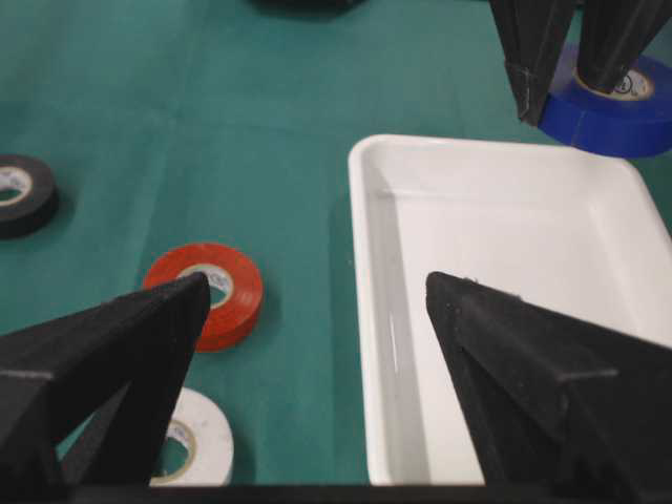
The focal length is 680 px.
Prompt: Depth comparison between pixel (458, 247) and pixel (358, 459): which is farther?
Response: pixel (458, 247)

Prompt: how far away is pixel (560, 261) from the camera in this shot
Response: ~0.497 m

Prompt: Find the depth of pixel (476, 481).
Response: ~0.380 m

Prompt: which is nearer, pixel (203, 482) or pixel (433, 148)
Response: pixel (203, 482)

